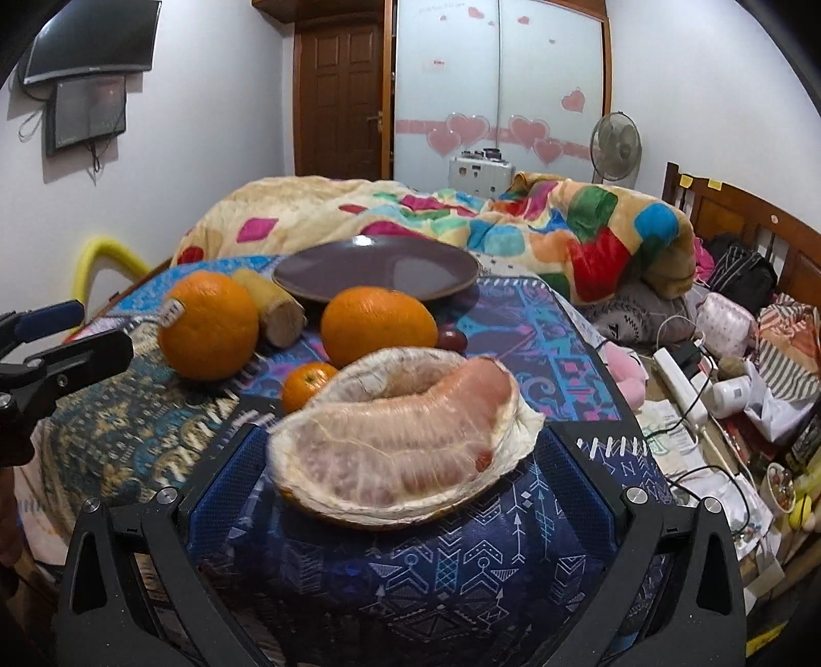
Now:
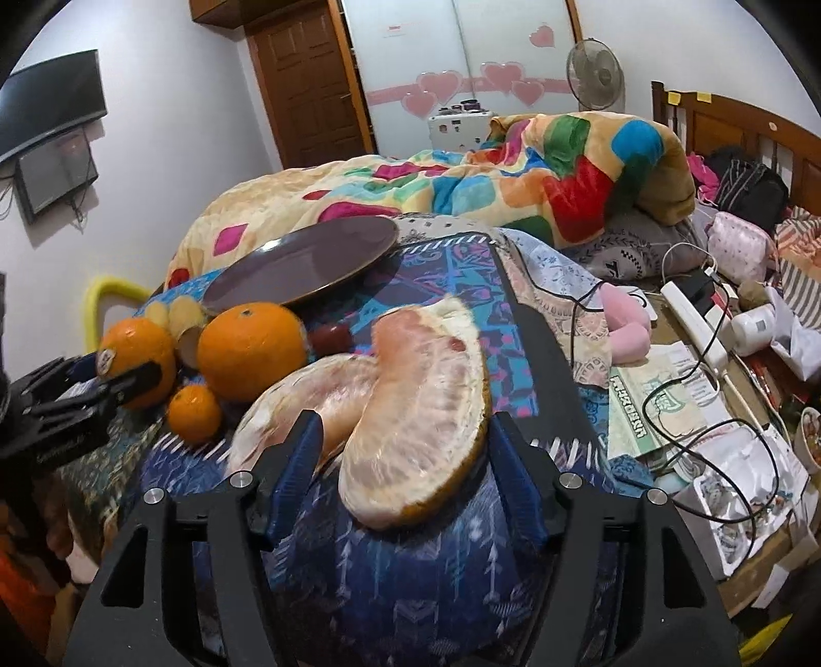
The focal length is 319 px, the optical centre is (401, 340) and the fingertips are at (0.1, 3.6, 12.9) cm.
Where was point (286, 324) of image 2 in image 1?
[423, 312]
